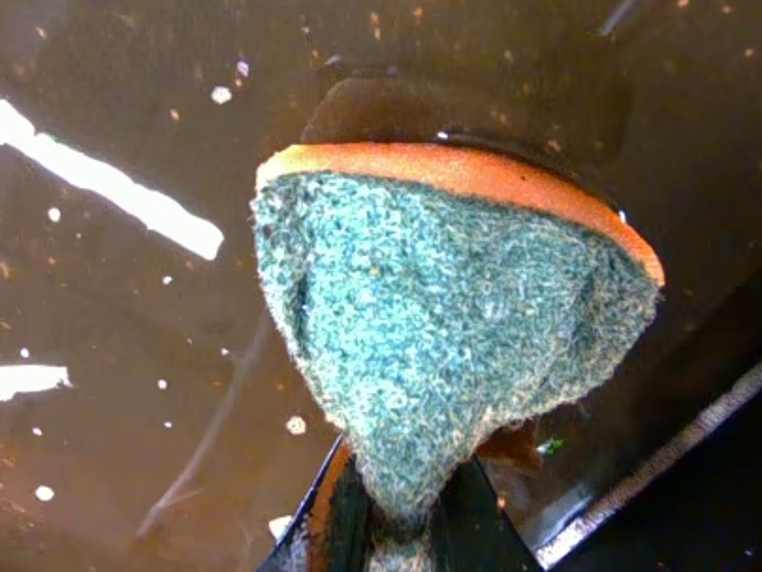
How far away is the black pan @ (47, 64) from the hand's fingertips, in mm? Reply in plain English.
The black pan @ (47, 64) is located 86mm from the end effector's fingertips.
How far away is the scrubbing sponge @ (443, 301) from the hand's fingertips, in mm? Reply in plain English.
The scrubbing sponge @ (443, 301) is located 39mm from the end effector's fingertips.
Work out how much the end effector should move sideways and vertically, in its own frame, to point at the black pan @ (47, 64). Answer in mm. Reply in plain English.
In the gripper frame, pointing the fingers straight at the black pan @ (47, 64) calls for a shift of 59mm left and 53mm up.
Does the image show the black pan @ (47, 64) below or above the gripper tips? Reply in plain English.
In the image, the black pan @ (47, 64) is above the gripper tips.
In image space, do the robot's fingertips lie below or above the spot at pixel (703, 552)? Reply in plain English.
In the image, the robot's fingertips are above the spot at pixel (703, 552).
